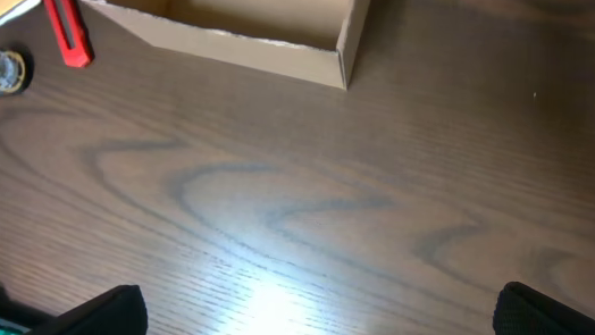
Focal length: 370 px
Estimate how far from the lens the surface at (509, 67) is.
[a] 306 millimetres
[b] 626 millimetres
a
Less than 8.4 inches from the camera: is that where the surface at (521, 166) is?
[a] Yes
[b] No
b
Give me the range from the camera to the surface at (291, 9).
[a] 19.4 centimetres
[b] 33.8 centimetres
b
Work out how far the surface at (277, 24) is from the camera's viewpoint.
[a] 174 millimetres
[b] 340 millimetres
b
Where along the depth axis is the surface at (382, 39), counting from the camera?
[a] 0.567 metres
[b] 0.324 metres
b
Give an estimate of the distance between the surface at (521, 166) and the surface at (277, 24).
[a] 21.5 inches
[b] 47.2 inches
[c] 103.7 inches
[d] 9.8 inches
d
